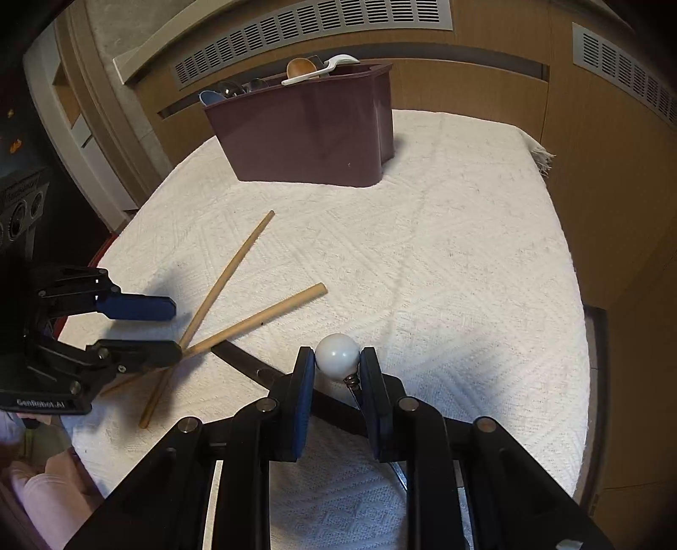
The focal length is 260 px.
Prompt: The dark flat strip or the white ball, farther from camera? Answer in a sentence.
Response: That would be the dark flat strip.

Prompt: I need the actual distance from the maroon utensil holder at (313, 127) to the white ball at (337, 351), not the on-screen one. Report lengths in m. Answer in a sentence.
Response: They're about 0.177m apart.

Prompt: Width across the white ball, please. Report lengths in m. Tell me briefly.
Response: About 0.022m across.

